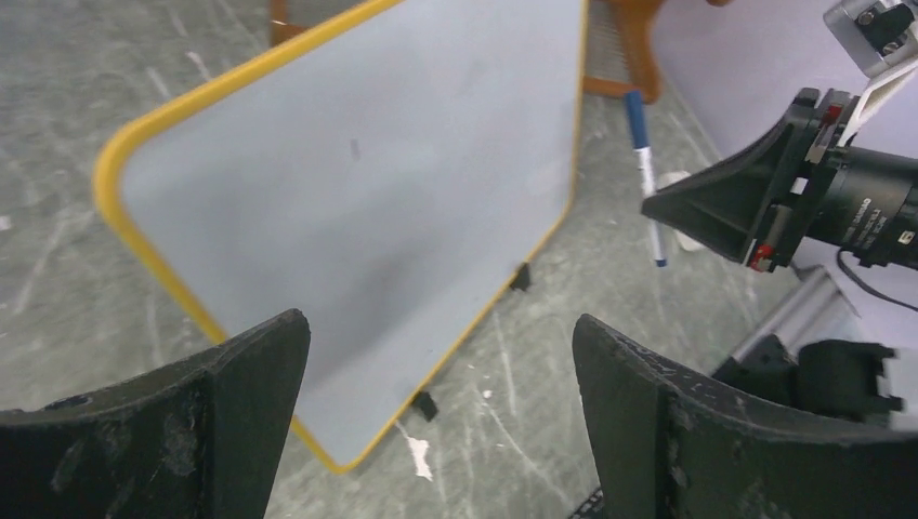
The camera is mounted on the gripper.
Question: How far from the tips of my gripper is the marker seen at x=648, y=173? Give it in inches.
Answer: 11.1 in

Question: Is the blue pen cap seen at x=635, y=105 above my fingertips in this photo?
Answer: Yes

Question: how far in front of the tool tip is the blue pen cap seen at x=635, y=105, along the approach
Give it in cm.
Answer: 23.7 cm

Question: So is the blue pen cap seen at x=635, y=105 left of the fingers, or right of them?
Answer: Right

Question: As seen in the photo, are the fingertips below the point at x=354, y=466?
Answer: No

